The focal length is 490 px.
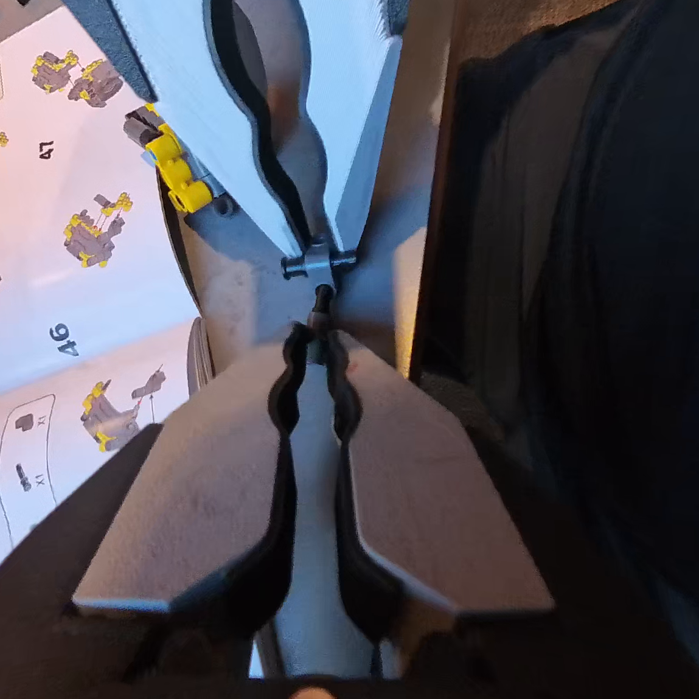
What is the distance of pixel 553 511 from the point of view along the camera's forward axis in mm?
79

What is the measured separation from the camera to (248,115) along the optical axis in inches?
5.00

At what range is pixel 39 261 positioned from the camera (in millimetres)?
176

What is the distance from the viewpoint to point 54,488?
141 mm

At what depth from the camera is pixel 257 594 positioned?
0.07 metres

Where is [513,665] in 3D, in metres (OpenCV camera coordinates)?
(0.019, 0.038, 0.057)

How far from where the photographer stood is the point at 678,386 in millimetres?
148

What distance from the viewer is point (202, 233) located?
182mm

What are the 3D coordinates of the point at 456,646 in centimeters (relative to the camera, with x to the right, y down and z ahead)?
(1.3, 3.6, 5.8)

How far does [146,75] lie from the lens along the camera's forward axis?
0.403 ft

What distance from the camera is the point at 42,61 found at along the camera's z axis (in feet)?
0.74
